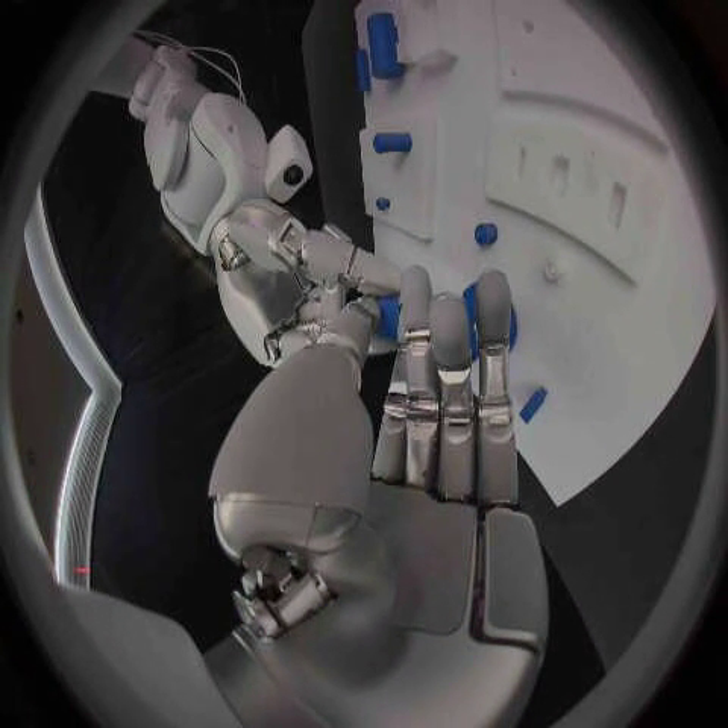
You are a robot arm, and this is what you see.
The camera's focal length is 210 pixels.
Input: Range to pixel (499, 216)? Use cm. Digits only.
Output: 12.2
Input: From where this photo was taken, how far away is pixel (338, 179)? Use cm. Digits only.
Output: 38.4
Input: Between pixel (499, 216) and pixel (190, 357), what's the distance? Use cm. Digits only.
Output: 156.2
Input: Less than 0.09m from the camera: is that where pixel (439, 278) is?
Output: nope
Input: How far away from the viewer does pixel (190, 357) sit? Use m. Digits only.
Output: 1.047
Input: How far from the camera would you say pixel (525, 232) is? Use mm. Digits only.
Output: 108
